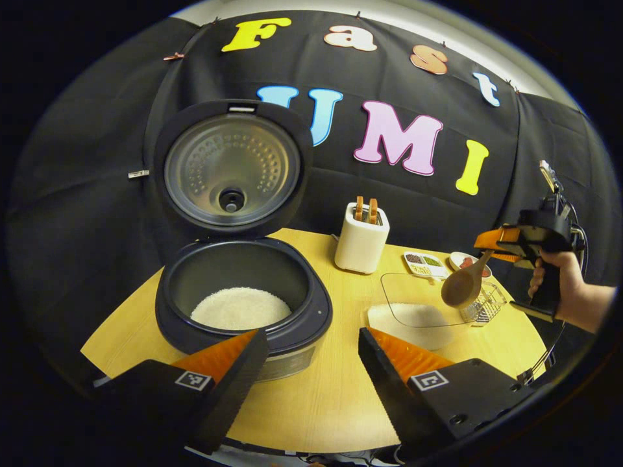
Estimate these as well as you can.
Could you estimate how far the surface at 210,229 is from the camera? 31.2 cm.
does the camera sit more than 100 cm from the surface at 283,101 No.
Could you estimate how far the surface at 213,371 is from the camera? 7.7 cm.
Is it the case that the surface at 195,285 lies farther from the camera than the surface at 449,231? No.
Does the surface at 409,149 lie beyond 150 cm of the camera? No.
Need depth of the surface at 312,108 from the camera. 66.5 cm.
